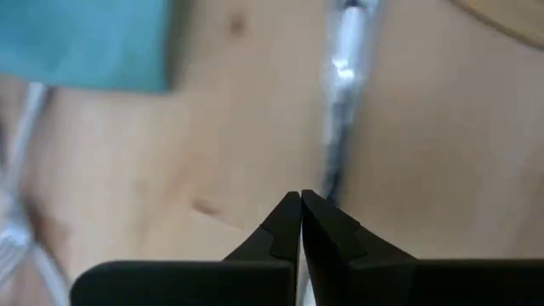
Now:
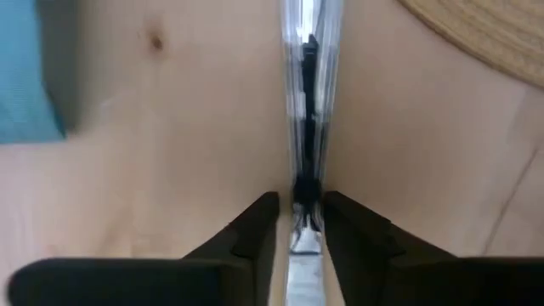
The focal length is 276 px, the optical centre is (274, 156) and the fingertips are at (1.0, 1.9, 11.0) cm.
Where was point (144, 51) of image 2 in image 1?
[227, 29]
